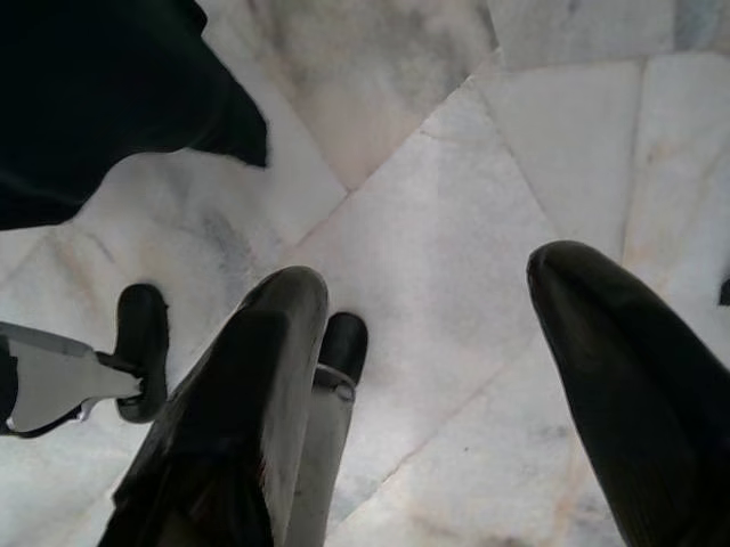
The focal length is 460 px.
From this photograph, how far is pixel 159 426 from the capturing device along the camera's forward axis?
0.212 feet

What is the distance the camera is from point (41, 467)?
0.679m

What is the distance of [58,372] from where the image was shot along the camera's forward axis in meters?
0.408

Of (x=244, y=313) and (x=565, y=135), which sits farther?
(x=565, y=135)

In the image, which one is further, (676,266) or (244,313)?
(676,266)

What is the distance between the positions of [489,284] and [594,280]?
57.4 cm

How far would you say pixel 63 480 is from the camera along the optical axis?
2.223ft

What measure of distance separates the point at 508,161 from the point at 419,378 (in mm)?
323

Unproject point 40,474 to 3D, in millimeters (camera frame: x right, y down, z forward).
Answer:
(-479, 306, 678)

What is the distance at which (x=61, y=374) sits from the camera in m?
0.412

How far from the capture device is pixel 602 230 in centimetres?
63.4

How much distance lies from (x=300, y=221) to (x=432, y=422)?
1.098 ft

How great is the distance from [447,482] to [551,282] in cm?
64.2

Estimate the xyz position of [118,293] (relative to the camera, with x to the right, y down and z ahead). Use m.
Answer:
(-0.354, 0.038, 0.658)

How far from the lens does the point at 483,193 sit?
0.634 metres

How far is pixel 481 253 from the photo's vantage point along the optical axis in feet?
2.089

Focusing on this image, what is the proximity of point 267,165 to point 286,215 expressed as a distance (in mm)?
73

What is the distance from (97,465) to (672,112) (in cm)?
95.3

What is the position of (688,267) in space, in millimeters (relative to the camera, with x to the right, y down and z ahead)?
(445, 1, 636)

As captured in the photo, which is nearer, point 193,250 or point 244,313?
point 244,313

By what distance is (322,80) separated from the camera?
634 millimetres
